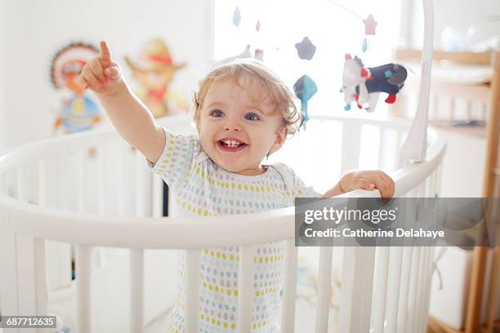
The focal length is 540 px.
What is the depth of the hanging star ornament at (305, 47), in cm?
122.9
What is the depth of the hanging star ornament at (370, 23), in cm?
120.7
